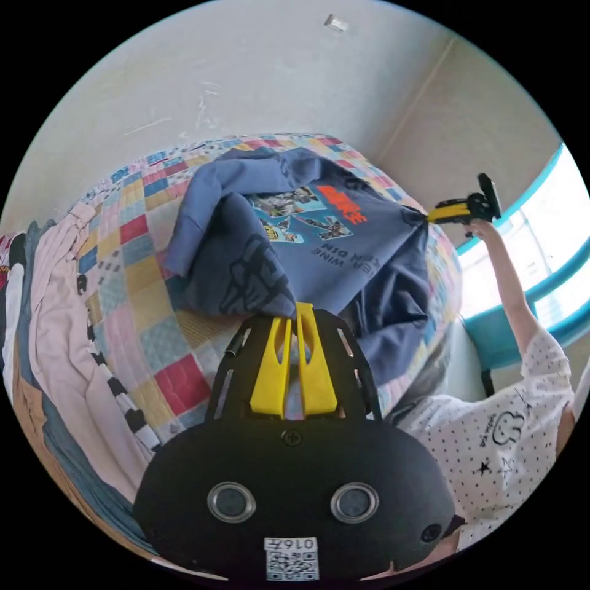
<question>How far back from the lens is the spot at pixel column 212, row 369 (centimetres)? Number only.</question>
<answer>21.2</answer>
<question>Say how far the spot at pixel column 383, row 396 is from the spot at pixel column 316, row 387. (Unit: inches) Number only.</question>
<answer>10.1</answer>
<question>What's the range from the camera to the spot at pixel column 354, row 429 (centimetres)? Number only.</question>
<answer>4.7</answer>
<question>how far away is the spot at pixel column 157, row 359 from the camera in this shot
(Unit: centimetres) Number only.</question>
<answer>19.4</answer>
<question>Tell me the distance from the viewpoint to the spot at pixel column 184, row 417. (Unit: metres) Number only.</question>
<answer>0.176</answer>
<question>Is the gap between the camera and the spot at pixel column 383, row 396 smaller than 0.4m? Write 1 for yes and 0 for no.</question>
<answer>1</answer>
